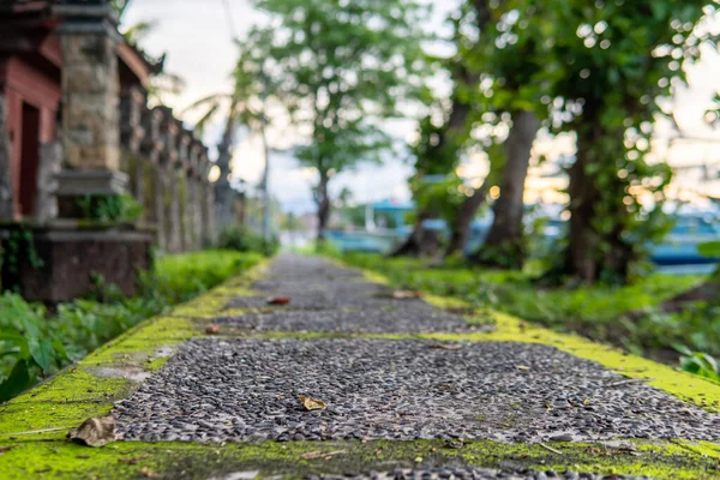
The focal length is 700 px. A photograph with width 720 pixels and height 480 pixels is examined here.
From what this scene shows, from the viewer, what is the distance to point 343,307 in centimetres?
385

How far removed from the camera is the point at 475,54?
24.4ft

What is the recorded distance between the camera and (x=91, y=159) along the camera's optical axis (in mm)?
4945

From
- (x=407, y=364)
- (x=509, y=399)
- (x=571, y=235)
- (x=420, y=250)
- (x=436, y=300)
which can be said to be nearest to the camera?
(x=509, y=399)

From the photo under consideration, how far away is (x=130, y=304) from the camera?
4.07 meters

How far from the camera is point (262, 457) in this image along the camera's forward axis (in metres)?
1.23

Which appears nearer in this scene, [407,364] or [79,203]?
[407,364]

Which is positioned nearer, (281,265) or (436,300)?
(436,300)

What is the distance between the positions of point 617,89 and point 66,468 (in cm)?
566

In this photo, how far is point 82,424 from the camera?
4.42 ft

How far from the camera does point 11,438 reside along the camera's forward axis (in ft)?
4.25

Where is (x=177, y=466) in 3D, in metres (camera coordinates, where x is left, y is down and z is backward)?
(0.31, 0.38, -1.18)

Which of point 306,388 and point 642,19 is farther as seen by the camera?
point 642,19

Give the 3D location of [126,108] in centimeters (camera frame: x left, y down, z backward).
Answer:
(325, -183, -974)

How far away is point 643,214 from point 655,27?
5.34 feet

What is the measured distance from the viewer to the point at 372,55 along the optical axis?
83.6 ft

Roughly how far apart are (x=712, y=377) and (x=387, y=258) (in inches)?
461

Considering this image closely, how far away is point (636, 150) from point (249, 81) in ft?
72.3

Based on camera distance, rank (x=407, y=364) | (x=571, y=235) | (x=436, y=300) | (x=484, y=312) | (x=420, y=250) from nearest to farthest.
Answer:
(x=407, y=364) < (x=484, y=312) < (x=436, y=300) < (x=571, y=235) < (x=420, y=250)

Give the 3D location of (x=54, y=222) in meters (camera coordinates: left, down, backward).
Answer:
(1.96, -0.11, -4.49)

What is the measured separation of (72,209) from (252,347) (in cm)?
306

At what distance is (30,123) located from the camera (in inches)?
393

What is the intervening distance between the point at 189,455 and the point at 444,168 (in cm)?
1157
